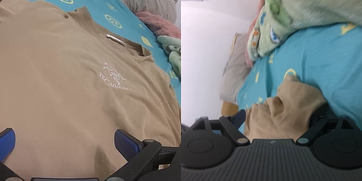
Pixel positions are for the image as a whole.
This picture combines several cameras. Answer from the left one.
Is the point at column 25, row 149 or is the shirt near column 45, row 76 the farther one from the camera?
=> The shirt near column 45, row 76 is further away.
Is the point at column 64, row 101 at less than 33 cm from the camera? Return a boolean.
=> true
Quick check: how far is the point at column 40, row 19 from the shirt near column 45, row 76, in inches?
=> About 5.8 in.
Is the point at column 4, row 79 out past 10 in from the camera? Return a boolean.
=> false
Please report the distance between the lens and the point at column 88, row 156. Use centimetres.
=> Somewhere near 18.7 cm.
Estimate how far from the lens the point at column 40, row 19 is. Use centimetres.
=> About 30.6 cm from the camera.
